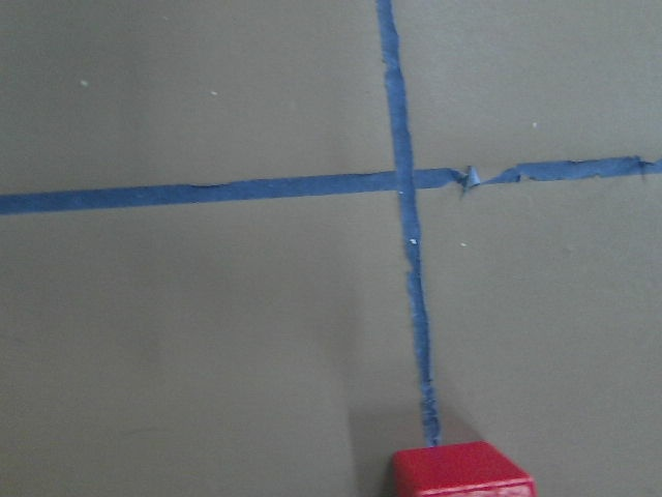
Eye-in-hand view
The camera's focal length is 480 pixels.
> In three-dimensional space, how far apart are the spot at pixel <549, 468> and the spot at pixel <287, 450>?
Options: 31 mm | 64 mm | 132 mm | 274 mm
132 mm
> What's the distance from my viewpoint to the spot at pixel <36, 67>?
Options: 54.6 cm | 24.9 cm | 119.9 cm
24.9 cm
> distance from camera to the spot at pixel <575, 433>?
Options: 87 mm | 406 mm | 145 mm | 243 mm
243 mm
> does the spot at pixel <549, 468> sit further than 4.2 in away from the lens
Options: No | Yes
Yes
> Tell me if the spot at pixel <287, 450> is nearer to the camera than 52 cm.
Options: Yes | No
Yes
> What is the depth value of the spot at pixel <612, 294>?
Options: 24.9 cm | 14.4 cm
24.9 cm
